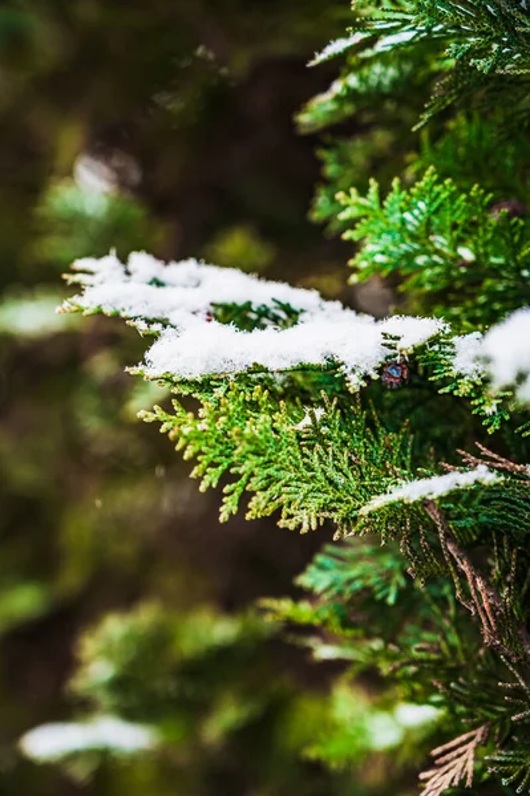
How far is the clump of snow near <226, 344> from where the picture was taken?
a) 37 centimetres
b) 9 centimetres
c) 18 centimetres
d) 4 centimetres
a
